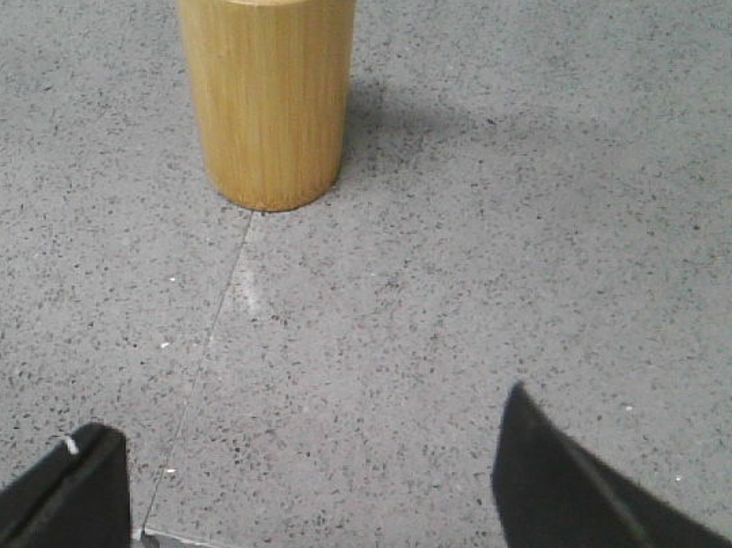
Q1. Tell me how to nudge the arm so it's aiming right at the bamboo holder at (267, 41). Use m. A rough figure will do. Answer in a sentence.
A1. Shift 0.02 m left and 0.07 m up.

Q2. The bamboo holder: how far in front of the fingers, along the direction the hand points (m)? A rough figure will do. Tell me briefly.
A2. 0.20 m in the pointing direction.

